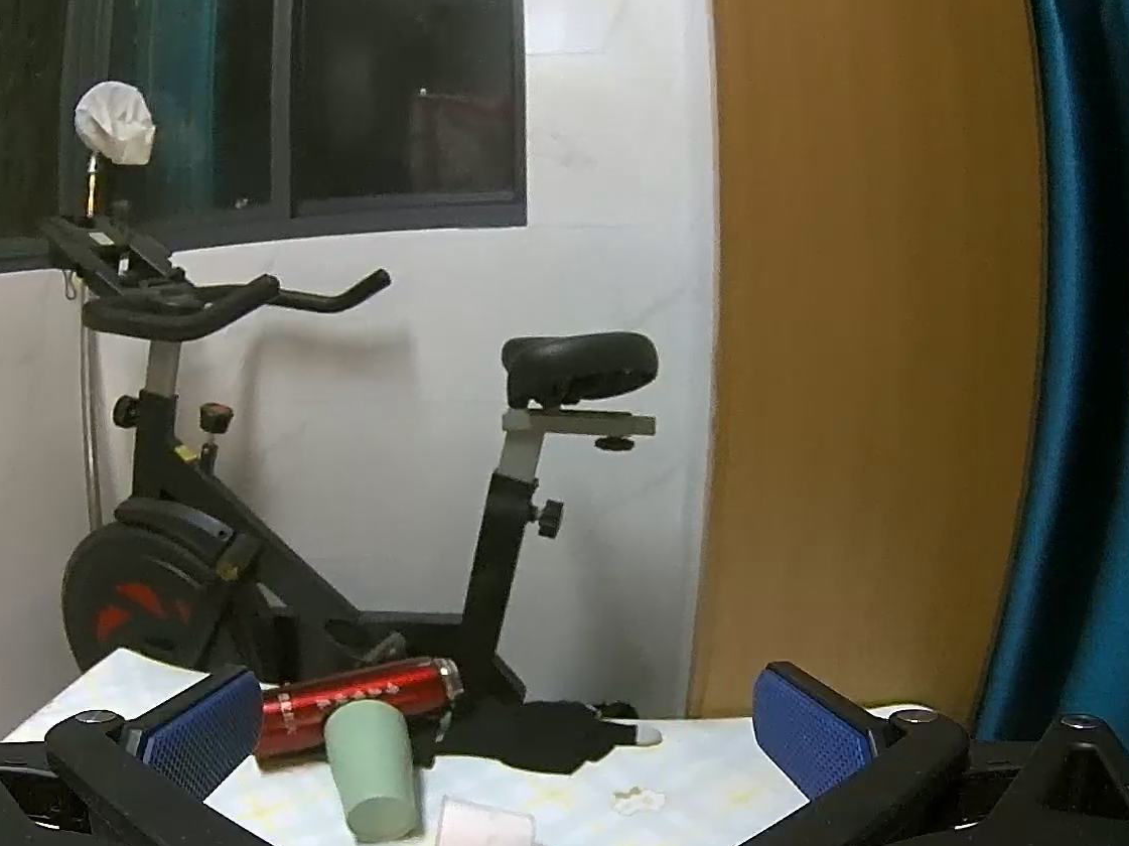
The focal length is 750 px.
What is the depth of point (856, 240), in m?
0.548
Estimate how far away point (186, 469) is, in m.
1.065
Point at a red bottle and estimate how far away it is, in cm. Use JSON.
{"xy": [308, 712], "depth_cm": 59.2}
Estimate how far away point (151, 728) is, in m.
0.092
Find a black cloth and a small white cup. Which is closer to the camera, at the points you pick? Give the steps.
Black cloth: pixel (544, 736), depth ≈ 63.6 cm
Small white cup: pixel (485, 837), depth ≈ 45.6 cm
Depths: 45.6 < 63.6
Closer to the camera: small white cup
